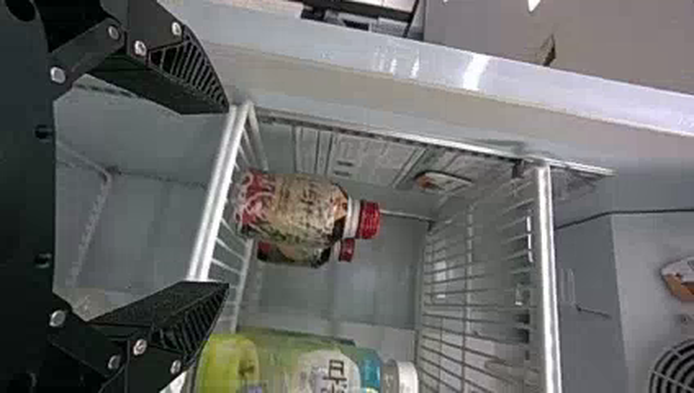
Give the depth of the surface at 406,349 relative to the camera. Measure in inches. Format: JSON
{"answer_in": 22.9}
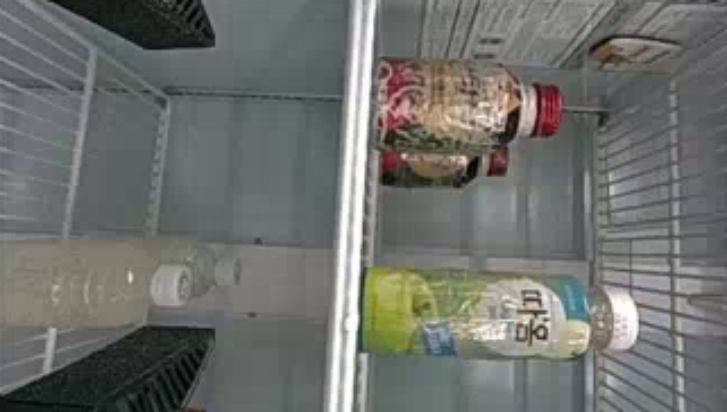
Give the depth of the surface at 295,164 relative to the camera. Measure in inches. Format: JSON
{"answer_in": 25.7}
